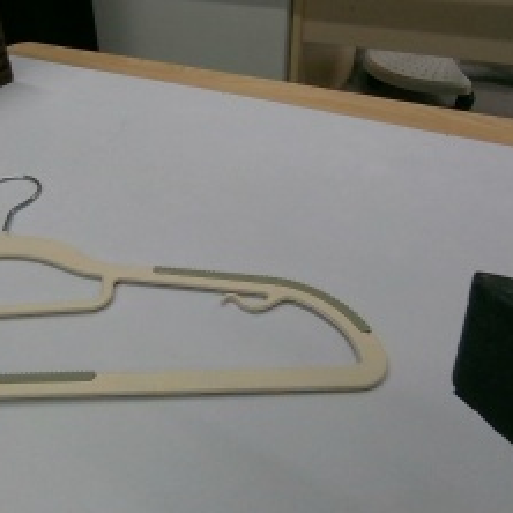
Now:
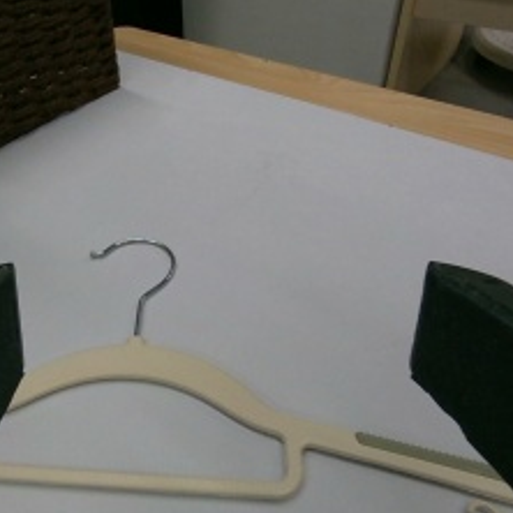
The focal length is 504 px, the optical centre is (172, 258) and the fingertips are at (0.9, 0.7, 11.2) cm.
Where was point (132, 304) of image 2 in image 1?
[3, 214]
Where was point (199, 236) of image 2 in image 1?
[66, 172]
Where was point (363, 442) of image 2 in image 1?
[158, 272]
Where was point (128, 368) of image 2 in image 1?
out of view
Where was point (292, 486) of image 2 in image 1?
[102, 301]
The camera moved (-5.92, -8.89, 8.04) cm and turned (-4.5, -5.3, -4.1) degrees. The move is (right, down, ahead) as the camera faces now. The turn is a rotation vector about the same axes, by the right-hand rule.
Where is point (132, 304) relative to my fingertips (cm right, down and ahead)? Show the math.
Match in image 1: (3, 214)
Lens distortion: small
Corrected for the turn = (3, 214) rotated by (4.5, 5.3, 4.1) degrees = (57, 165)
Disparity in y = 165 - 304 = -139 px
Pixels from centre = 165 - 258 = -93 px
Depth = (focal length × move down - pixels from centre × move ahead) / disparity = (504 × (-8.89) - (-93) × 8.04) / (-139) = (-4480.56 - (-747.72)) / (-139) = -3732.84 / (-139) = 26.9 cm
Right of the camera = (x - centre x) × depth / focal length = (132 - 172) × 26.9 / 504 = -2.1 cm
Down from the camera = (y - centre y) × depth / focal length = (304 - 258) × 26.9 / 504 = 2.5 cm
Offset = (right, down, depth) - fingertips = (-2.1, 2.5, 26.9) - (0.9, 0.7, 11.2) = (-3.0, 1.8, 15.7) cm
Would closing now pinch that exact spot? no
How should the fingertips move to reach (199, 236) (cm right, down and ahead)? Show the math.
Match in image 1: (66, 172)
Lens distortion: small
Corrected for the turn = (66, 172) rotated by (4.5, 5.3, 4.1) degrees = (120, 126)
Disparity in y = 126 - 236 = -110 px
Pixels from centre = 126 - 258 = -132 px
Depth = (focal length × move down - pixels from centre × move ahead) / disparity = (504 × (-8.89) - (-132) × 8.04) / (-110) = (-4480.56 - (-1061.28)) / (-110) = -3419.28 / (-110) = 31.1 cm
Right of the camera = (x - centre x) × depth / focal length = (199 - 172) × 31.1 / 504 = 1.7 cm
Down from the camera = (y - centre y) × depth / focal length = (236 - 258) × 31.1 / 504 = -1.4 cm
Offset = (right, down, depth) - fingertips = (1.7, -1.4, 31.1) - (0.9, 0.7, 11.2) = (0.8, -2.1, 19.9) cm
Would closing now pinch that exact spot? no
